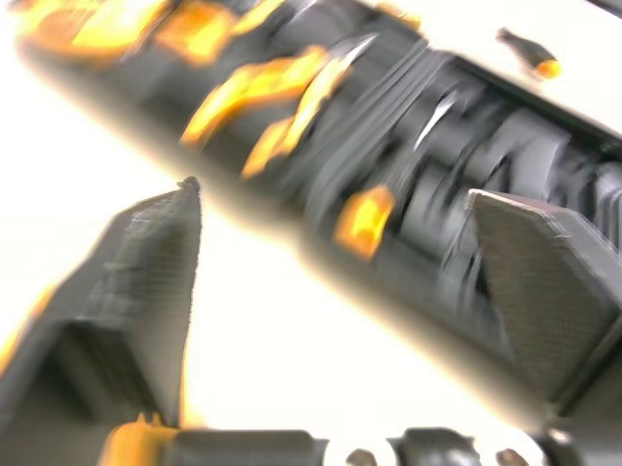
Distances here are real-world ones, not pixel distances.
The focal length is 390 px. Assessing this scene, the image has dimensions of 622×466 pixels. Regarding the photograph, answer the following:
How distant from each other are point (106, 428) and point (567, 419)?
7.7 centimetres

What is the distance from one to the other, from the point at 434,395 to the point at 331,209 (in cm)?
9.6

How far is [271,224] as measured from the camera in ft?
0.648

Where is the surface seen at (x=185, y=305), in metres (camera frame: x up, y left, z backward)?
(-0.015, 0.026, -0.083)

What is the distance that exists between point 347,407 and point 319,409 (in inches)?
0.44

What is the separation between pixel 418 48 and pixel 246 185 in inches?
7.05

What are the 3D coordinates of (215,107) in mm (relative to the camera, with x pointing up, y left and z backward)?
(67, 51, -209)

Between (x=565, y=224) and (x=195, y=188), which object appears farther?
(x=195, y=188)

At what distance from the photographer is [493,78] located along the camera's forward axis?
288 mm

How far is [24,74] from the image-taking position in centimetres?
23.7

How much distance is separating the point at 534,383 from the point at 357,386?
95 mm

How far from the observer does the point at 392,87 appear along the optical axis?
25.2 centimetres

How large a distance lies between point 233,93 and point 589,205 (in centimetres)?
23.0

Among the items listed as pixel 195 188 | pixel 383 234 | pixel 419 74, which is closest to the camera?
pixel 195 188

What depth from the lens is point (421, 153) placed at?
8.90 inches

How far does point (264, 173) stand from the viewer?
200mm

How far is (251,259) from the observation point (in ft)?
0.610

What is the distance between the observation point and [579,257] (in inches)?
2.45

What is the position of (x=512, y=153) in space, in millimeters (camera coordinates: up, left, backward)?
(50, -128, -247)

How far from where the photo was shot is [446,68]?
0.935ft

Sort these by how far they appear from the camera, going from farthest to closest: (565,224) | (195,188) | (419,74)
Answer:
(419,74) → (195,188) → (565,224)

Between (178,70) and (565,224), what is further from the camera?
(178,70)
